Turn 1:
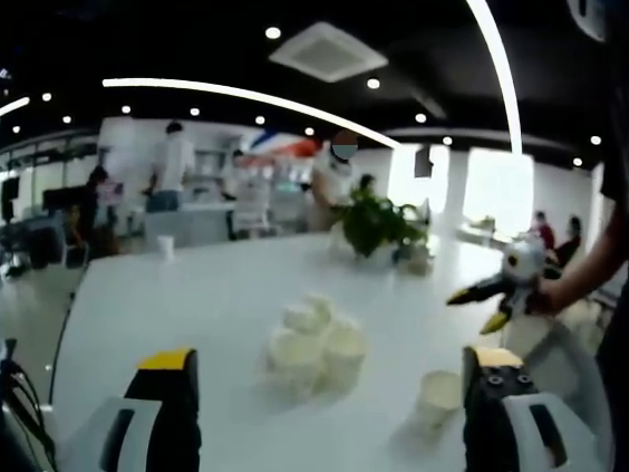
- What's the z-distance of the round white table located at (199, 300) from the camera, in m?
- 0.55 m
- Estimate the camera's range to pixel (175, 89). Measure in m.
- 3.50 m
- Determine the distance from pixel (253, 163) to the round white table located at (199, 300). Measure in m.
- 5.37 m
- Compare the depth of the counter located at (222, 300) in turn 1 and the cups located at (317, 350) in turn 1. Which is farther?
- the counter
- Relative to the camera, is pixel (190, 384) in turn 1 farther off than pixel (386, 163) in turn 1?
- no
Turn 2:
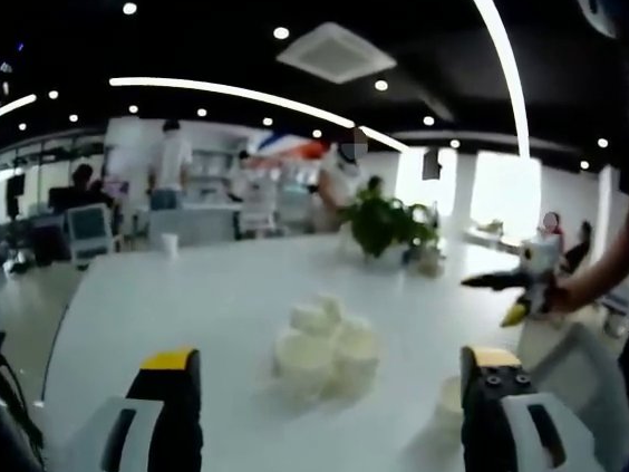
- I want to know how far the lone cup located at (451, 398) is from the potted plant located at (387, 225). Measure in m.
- 0.67 m
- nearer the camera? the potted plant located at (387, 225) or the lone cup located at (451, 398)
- the lone cup
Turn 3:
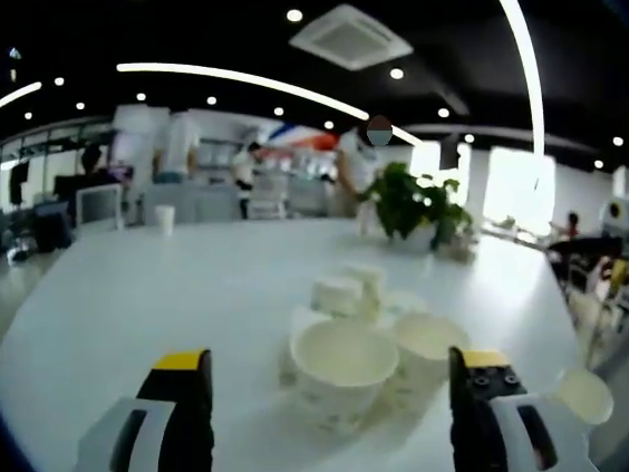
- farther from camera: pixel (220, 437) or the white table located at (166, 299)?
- the white table located at (166, 299)
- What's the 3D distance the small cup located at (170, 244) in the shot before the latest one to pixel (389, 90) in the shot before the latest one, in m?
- 3.92 m
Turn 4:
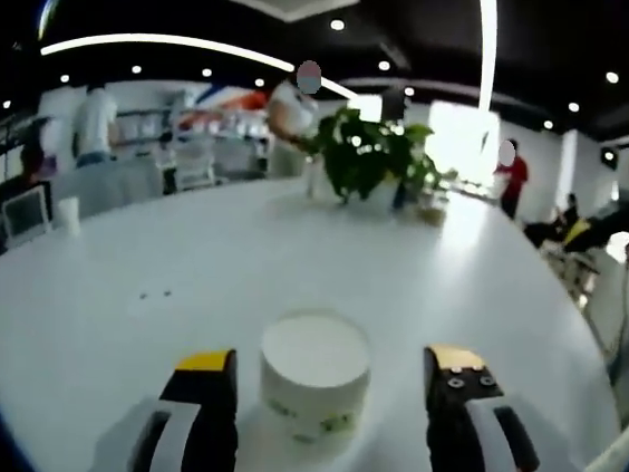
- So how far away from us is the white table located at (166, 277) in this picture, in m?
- 0.28 m
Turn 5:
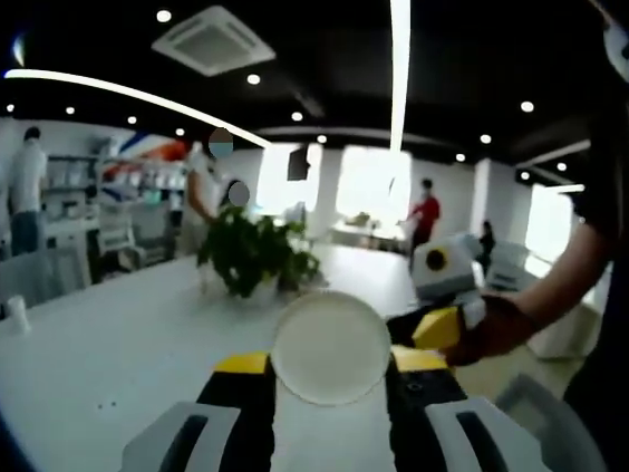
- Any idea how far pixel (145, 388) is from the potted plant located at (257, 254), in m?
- 0.45 m
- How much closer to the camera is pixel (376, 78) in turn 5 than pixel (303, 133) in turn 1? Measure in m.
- 3.48 m
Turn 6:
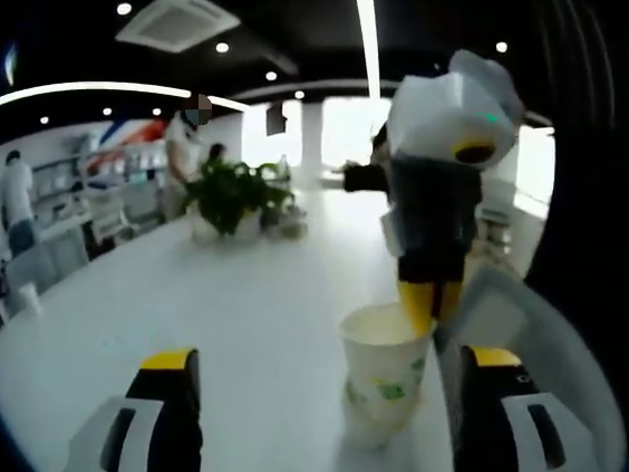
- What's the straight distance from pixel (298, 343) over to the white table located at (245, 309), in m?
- 0.14 m
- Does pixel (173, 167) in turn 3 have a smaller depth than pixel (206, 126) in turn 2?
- yes
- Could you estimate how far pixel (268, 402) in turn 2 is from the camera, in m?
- 0.26 m
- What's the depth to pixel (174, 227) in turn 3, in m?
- 0.82 m
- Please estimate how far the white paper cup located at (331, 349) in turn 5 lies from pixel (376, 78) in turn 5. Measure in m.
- 3.49 m
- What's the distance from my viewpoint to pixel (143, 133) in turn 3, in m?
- 3.40 m
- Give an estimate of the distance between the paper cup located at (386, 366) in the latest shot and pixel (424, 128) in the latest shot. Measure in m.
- 0.14 m
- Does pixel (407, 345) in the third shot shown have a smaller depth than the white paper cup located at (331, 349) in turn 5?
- no
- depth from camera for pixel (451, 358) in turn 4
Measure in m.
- 0.08 m
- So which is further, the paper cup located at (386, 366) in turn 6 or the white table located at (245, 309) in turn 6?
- the white table
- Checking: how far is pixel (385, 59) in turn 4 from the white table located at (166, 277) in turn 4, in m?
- 4.68 m
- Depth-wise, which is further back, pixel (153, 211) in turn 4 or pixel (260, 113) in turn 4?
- pixel (260, 113) in turn 4
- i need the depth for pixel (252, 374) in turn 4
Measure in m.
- 0.16 m
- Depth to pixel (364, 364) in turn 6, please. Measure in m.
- 0.14 m
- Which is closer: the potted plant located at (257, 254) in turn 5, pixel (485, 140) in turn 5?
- the potted plant located at (257, 254) in turn 5
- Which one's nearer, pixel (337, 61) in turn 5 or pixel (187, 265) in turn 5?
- pixel (187, 265) in turn 5
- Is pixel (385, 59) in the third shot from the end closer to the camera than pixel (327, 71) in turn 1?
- no
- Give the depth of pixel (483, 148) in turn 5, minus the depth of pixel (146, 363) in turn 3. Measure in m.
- 3.50 m
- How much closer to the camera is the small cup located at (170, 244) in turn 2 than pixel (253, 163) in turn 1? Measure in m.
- 4.63 m
